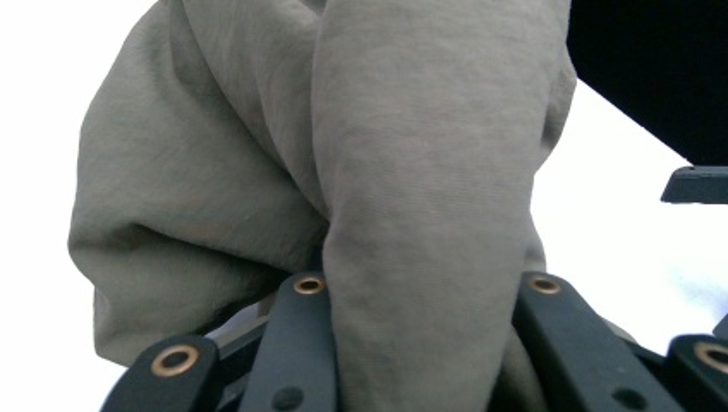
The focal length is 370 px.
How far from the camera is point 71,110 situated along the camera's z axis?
0.20 m

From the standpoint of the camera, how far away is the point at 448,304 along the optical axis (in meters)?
0.06

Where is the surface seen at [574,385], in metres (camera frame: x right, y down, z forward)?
(0.031, 0.026, 0.054)

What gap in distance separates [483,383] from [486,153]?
0.04m

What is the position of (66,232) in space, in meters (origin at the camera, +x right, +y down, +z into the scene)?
(-0.133, 0.012, 0.165)

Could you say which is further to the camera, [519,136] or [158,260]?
[158,260]

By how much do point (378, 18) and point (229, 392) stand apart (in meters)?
0.07

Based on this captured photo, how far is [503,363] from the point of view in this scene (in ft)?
0.22

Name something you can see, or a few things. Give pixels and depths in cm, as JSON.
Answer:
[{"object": "garment", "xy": [412, 172], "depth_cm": 5.9}]

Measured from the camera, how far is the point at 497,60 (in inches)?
2.41

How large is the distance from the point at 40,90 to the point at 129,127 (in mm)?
161

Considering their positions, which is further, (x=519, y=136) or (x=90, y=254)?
(x=90, y=254)

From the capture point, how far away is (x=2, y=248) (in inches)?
6.09

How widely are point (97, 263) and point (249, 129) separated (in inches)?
2.29

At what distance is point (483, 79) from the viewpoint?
0.06 meters

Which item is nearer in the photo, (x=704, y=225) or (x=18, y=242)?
(x=18, y=242)

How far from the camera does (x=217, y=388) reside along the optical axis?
0.212 feet

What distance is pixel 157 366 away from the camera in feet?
0.20
